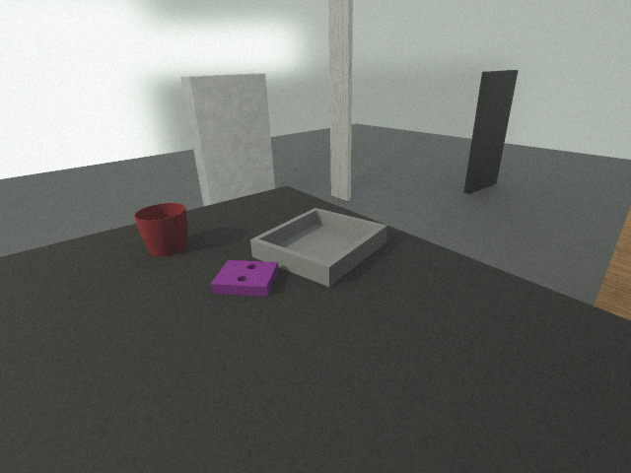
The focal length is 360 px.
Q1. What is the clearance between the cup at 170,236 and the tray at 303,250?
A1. 9.8 cm

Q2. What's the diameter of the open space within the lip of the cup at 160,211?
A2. 6.3 cm

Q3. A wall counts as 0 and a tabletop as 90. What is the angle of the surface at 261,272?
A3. 89 degrees

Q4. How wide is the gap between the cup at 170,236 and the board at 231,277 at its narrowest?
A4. 8.9 cm

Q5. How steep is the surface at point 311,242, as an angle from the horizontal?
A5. 0 degrees

